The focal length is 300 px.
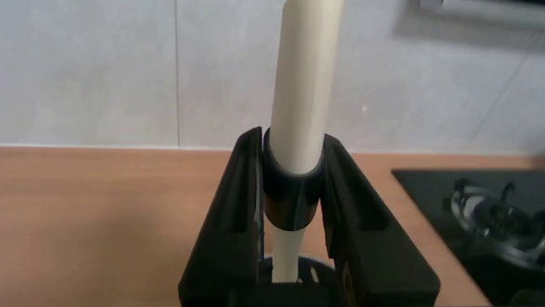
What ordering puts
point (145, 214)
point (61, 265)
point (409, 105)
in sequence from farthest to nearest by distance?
1. point (409, 105)
2. point (145, 214)
3. point (61, 265)

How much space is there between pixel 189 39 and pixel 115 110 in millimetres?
218

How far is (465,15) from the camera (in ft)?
1.741

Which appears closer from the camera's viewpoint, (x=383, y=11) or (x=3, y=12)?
(x=3, y=12)

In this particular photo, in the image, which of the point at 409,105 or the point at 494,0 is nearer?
the point at 494,0

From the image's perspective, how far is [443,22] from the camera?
2.074 ft

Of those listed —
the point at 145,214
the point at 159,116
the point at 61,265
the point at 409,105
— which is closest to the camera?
the point at 61,265

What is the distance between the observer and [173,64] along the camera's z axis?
0.572 metres

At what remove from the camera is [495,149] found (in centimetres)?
97.6

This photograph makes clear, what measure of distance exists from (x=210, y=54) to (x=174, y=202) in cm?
28.7

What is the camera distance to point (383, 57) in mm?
658

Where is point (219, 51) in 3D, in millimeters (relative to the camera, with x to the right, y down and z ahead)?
(-102, -196, 575)

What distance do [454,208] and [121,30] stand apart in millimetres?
774

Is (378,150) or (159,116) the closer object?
(159,116)

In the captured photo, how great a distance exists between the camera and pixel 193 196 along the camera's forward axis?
56.9 cm

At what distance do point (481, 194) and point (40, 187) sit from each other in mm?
964

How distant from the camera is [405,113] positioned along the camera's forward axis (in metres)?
0.781

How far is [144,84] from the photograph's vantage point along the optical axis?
0.586 meters

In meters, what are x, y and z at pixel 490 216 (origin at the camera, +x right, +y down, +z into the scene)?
(0.496, 0.144, 0.685)

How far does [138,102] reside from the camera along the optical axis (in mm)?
606

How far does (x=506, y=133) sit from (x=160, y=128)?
101.6cm

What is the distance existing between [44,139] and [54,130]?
0.031m

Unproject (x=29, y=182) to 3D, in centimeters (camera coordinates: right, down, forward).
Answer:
(-42.9, 5.1, 51.6)
